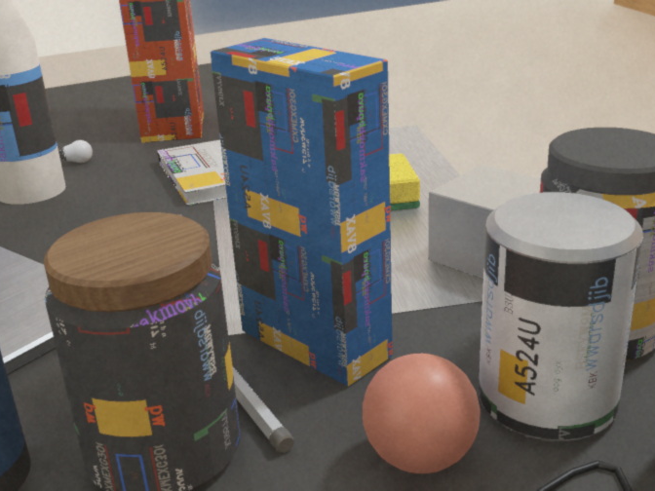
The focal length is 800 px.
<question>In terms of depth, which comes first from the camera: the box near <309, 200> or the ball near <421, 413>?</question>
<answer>ball</answer>
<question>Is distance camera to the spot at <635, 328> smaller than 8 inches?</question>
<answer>no</answer>
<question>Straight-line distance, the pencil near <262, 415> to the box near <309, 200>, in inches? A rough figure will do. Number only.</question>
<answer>5</answer>
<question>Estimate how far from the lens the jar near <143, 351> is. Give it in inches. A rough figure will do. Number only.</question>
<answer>13</answer>
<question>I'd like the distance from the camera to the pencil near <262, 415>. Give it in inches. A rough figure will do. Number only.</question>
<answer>17</answer>
